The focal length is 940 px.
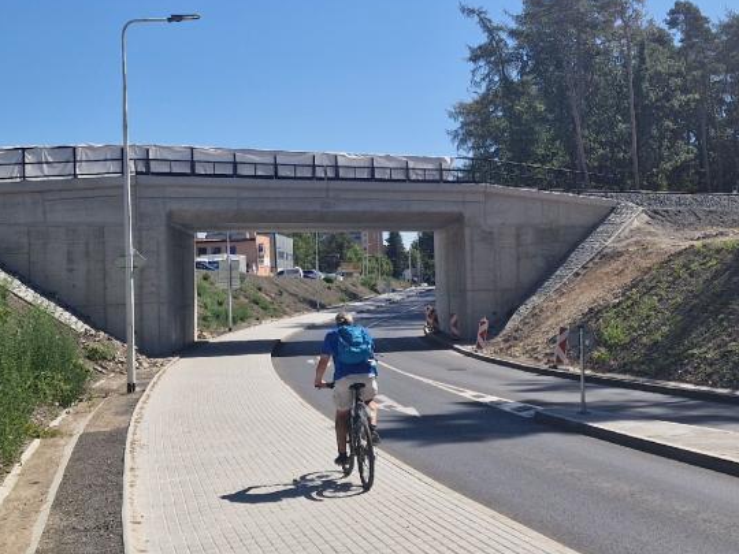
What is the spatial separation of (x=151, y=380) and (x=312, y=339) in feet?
61.7

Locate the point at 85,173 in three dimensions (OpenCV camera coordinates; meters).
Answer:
(-10.56, -3.92, 36.61)

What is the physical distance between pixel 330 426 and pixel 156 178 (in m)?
21.3

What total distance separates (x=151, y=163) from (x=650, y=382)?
23.8 m

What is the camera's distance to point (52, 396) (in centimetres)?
1746

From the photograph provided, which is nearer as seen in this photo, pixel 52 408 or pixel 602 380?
pixel 52 408

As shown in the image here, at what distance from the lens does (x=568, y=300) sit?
32699 millimetres

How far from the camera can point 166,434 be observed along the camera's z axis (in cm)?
1495

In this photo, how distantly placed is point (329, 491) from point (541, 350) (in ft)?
65.5

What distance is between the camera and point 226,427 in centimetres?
1537

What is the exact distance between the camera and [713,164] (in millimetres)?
62427

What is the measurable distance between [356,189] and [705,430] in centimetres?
2443

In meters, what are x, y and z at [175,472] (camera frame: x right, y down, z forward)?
(-2.26, 2.31, 11.53)

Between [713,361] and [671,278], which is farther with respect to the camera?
[671,278]

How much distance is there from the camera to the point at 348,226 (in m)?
42.7

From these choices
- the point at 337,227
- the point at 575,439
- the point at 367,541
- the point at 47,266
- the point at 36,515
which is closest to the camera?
the point at 367,541

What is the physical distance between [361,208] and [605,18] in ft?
73.8

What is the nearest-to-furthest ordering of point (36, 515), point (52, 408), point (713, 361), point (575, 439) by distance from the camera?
point (36, 515)
point (575, 439)
point (52, 408)
point (713, 361)

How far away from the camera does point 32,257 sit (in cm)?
3354

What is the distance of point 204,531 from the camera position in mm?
8418

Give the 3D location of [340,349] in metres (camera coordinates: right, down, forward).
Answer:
(-0.30, 0.76, 10.04)

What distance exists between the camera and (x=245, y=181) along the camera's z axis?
3520 centimetres

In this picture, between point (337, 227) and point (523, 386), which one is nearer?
point (523, 386)
